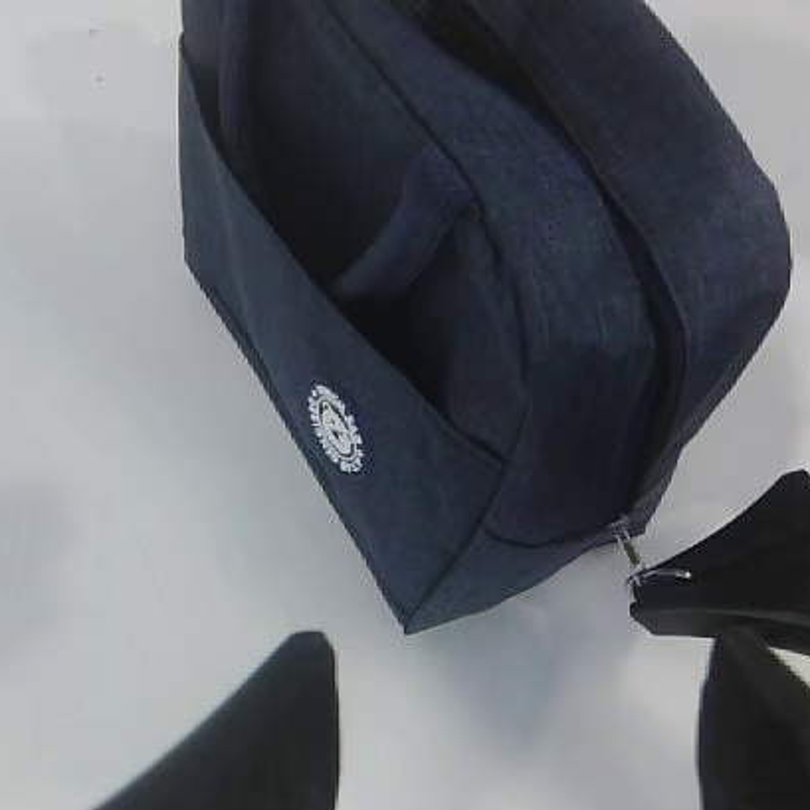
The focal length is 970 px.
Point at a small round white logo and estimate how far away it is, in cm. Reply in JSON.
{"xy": [335, 426], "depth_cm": 32.8}
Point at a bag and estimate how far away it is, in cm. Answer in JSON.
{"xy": [476, 385], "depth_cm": 25.4}
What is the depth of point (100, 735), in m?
0.357
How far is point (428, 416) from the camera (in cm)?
27.3
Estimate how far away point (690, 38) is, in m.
0.582
